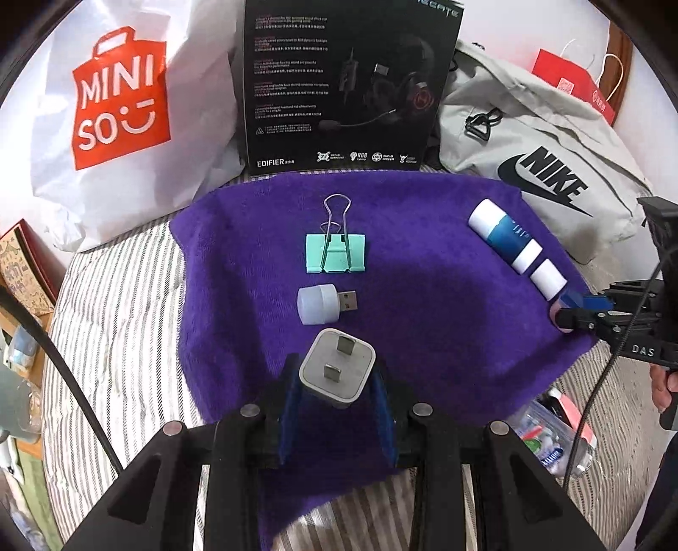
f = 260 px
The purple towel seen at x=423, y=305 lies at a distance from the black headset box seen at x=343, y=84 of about 8 in.
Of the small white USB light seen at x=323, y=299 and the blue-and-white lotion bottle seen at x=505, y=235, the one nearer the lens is the small white USB light.
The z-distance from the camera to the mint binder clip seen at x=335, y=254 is 7 in.
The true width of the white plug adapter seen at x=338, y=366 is 1 in.
